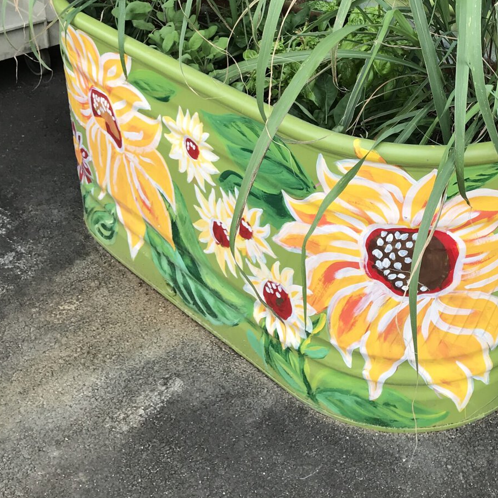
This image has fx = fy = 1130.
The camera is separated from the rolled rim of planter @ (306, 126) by 194 centimetres.
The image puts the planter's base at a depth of 224 centimetres.
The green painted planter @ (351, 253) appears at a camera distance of 203 centimetres.
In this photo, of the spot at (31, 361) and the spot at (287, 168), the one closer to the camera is the spot at (287, 168).
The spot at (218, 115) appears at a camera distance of 210 centimetres.
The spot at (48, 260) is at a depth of 268 centimetres.
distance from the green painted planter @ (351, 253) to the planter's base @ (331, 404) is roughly 40 centimetres
